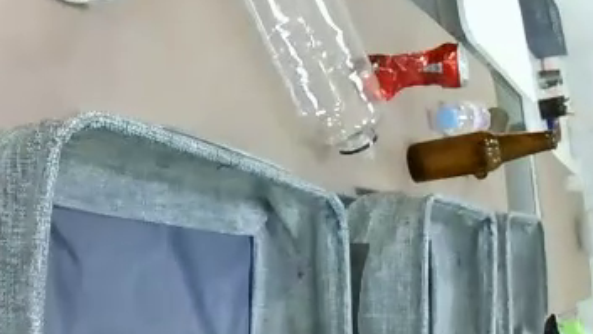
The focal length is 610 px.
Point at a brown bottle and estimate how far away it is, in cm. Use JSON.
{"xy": [472, 153], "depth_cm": 75.3}
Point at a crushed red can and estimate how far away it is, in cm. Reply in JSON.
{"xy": [442, 64], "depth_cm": 63.4}
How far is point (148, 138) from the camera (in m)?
0.316
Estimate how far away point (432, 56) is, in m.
0.641
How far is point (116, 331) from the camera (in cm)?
37.5
